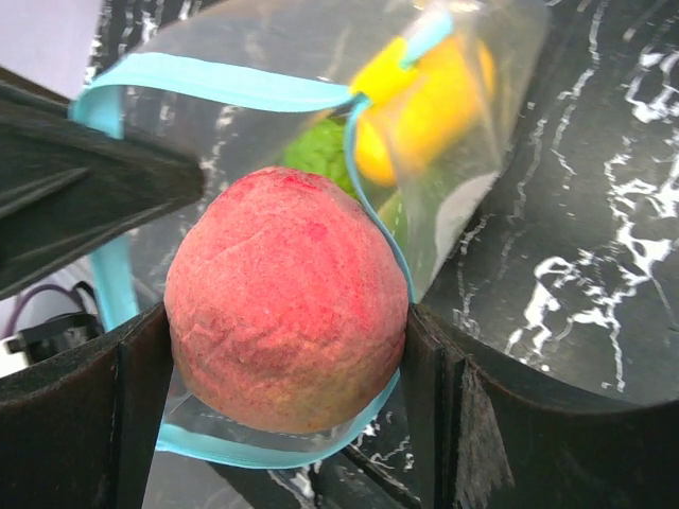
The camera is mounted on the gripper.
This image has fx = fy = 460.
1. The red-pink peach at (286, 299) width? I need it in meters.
0.064 m or so.
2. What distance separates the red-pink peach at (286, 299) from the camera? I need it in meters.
I'd estimate 0.108 m.
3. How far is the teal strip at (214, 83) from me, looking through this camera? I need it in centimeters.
Looks like 11.4 cm.
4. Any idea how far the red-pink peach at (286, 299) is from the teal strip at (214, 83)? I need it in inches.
My estimate is 2.2 in.
